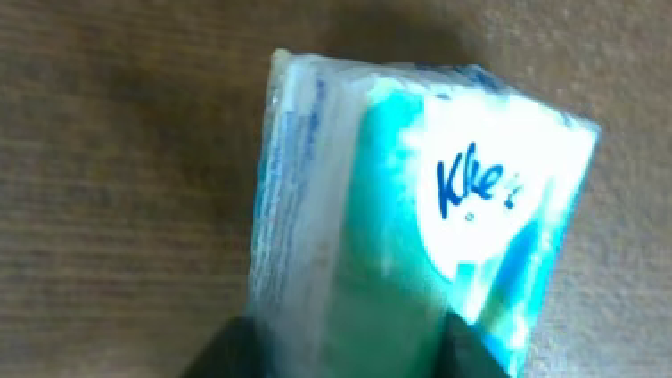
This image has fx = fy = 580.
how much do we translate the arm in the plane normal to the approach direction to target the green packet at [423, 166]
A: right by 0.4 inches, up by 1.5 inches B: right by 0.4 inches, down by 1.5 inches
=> A: right by 0.4 inches, up by 1.5 inches
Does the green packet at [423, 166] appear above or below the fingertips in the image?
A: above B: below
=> A: above
